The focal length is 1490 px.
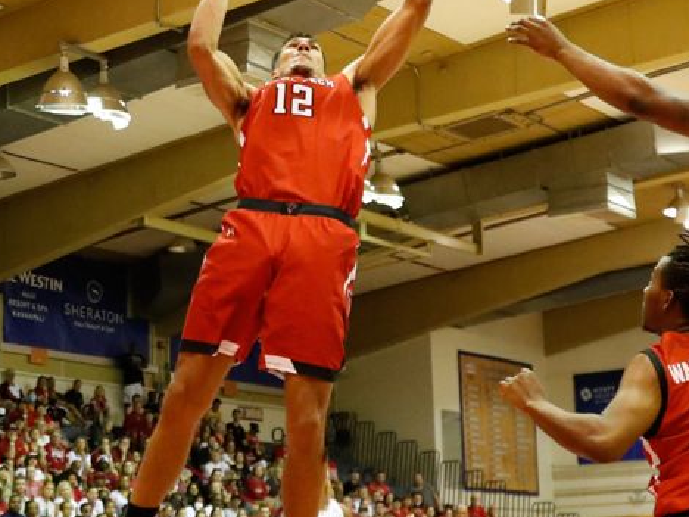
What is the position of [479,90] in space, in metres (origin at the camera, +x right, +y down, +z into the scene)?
(1.67, -2.10, 19.15)

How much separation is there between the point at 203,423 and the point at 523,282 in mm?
7625

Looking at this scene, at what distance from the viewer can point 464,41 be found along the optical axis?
1895 cm

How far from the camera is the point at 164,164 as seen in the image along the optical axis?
21.3 meters

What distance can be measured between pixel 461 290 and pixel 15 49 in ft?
50.7

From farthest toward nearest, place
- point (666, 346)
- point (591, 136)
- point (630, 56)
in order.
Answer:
point (591, 136) → point (630, 56) → point (666, 346)

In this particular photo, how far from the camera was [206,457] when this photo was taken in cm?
2412

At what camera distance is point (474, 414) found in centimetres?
3279

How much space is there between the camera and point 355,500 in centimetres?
2603

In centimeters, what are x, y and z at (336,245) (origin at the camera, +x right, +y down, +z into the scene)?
(-3, -4, 481)

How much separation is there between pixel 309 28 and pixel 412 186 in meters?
9.26

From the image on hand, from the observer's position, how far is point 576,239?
28506 mm

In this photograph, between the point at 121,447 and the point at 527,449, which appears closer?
the point at 121,447

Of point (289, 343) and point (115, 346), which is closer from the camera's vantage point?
point (289, 343)

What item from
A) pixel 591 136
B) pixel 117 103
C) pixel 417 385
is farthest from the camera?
pixel 417 385

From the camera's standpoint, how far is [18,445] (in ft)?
68.3

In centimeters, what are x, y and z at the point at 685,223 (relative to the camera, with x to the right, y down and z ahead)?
(555, -56, 2517)

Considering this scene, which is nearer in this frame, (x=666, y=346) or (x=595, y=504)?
(x=666, y=346)

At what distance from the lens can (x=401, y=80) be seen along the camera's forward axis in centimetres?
1983

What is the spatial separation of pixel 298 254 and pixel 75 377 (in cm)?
2246

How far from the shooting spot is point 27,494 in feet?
62.5

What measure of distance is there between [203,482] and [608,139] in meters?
8.05

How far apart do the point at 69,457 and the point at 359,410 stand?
1229 centimetres
